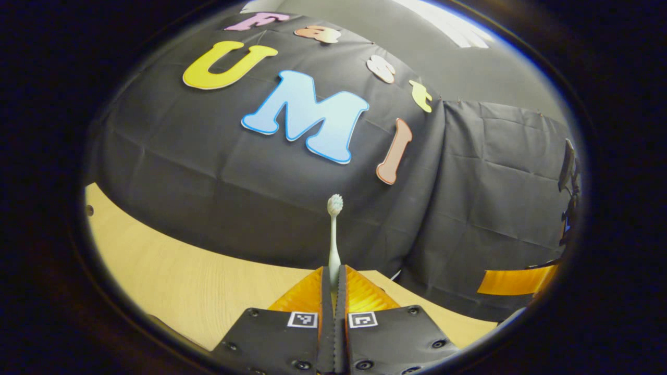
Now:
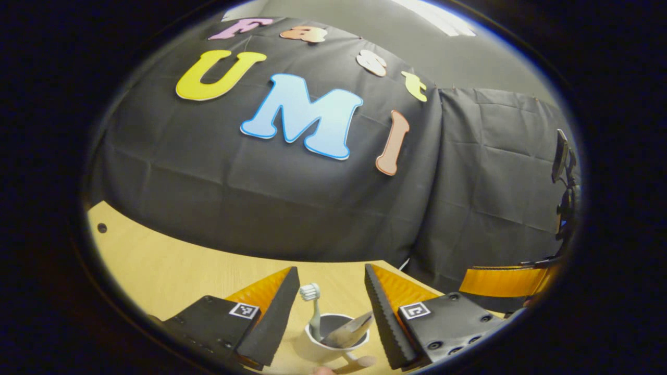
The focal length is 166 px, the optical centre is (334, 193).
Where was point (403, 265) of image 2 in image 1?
[395, 275]
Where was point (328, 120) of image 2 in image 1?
[332, 122]
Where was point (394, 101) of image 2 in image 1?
[400, 109]
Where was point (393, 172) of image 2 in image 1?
[392, 181]
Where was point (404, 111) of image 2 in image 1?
[408, 120]
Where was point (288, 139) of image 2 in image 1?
[290, 138]
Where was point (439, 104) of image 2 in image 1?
[442, 116]
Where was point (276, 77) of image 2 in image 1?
[285, 73]
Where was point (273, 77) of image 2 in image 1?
[281, 73]
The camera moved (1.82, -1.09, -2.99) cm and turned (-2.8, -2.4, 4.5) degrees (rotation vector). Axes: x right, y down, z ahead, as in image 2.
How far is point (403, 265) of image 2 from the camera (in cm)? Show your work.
Same point in image 1: (395, 275)
Lens distortion: too large to triangulate
Estimated depth ≈ 98.7 cm
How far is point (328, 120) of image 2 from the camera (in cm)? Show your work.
Same point in image 1: (332, 122)
Lens distortion: too large to triangulate
Estimated depth ≈ 63.7 cm
